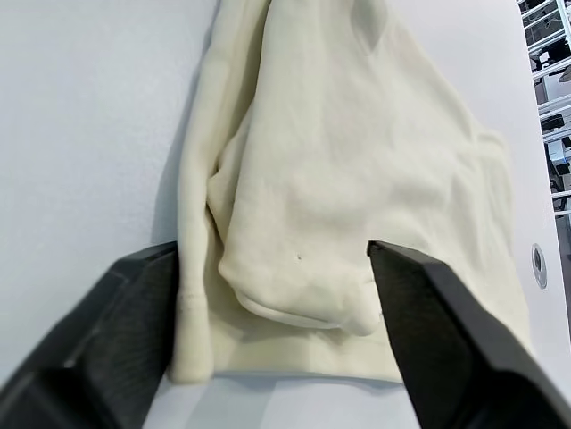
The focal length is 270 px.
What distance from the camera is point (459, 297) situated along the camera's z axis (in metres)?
0.06

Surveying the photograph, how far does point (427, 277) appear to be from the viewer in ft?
0.22

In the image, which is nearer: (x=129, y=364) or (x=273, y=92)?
(x=129, y=364)

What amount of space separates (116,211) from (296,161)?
64 millimetres

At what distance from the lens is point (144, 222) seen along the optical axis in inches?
3.36

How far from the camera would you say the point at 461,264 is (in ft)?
0.65

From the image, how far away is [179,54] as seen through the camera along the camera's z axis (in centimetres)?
10.0

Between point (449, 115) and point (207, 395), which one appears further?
point (449, 115)

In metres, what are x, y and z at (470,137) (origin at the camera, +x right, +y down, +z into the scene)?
(0.165, -0.082, 0.241)

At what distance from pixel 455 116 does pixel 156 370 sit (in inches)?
10.75

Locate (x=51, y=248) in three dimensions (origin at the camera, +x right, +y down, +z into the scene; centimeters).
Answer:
(-6.4, 0.5, 7.4)

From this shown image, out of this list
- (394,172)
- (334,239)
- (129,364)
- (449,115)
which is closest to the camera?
(129,364)

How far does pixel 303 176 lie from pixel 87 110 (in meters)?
0.07

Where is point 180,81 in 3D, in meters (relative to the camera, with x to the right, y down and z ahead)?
(-0.038, -0.054, 0.098)

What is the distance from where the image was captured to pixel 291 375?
109 mm

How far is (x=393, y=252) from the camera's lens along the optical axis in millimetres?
83

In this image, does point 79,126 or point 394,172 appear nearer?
point 79,126

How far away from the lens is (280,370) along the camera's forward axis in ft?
0.34

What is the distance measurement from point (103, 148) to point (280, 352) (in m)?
0.09

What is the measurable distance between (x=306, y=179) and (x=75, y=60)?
83 mm

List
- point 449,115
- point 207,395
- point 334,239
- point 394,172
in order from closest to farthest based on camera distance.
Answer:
point 207,395 → point 334,239 → point 394,172 → point 449,115

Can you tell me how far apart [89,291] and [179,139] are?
0.188 feet

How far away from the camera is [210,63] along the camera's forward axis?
10.0cm
